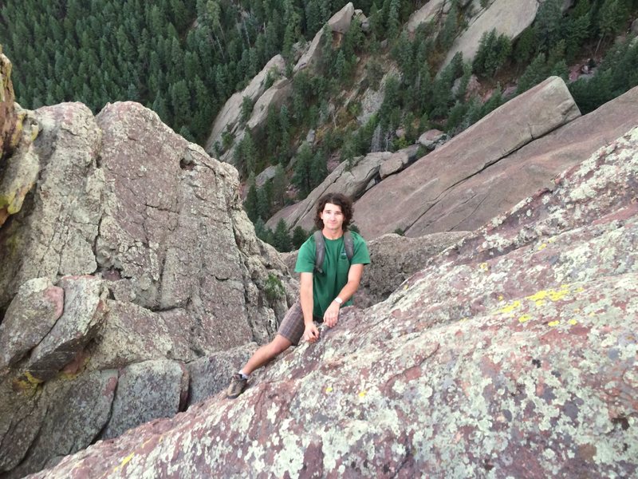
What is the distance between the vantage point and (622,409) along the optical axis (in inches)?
122

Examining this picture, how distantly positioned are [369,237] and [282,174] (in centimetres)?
2964

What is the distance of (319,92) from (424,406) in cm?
7447

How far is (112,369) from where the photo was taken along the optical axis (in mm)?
11180

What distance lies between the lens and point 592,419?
318cm

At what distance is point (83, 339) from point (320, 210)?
8282 millimetres

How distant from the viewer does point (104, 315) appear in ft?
35.3

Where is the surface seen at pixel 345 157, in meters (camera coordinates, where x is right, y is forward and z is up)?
(4.20, 57.34, 12.85)

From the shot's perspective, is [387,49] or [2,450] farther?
[387,49]

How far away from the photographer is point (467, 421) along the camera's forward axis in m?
3.65

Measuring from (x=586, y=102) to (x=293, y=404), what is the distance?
50.9 metres

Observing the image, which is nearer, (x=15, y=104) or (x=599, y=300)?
(x=599, y=300)

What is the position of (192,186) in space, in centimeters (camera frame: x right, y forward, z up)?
(-572, 1650, 240)

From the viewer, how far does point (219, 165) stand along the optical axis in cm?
1814

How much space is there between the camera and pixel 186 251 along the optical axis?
15.4m

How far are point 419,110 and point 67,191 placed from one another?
57514 millimetres

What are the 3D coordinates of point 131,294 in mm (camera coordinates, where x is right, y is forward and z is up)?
(-6843, 13344, -1999)

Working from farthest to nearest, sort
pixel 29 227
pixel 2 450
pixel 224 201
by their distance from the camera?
pixel 224 201 → pixel 29 227 → pixel 2 450

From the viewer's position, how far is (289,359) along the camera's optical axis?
6.56 m

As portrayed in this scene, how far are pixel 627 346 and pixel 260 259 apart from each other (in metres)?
16.4

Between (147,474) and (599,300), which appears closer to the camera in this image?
(599,300)

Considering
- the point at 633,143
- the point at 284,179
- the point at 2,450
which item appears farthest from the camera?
the point at 284,179

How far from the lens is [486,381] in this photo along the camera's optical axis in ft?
12.3
